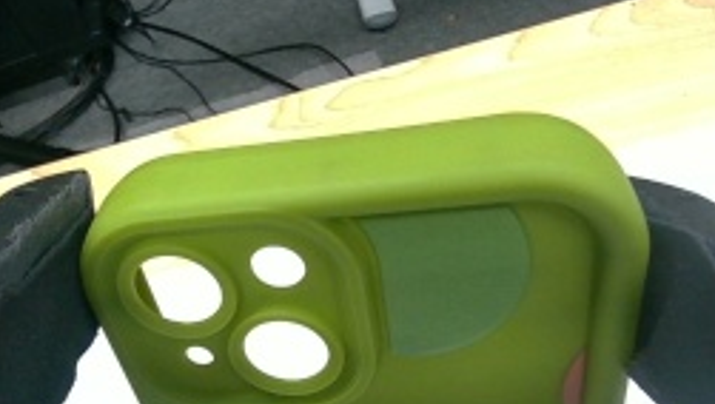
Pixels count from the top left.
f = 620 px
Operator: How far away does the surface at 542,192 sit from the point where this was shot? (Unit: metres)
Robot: The camera sees the surface at 542,192 at a depth of 0.078 metres.
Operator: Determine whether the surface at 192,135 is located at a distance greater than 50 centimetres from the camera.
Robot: No.
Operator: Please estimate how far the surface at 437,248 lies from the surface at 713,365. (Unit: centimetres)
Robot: The direct distance between the surface at 437,248 and the surface at 713,365 works out to 3.5 centimetres.
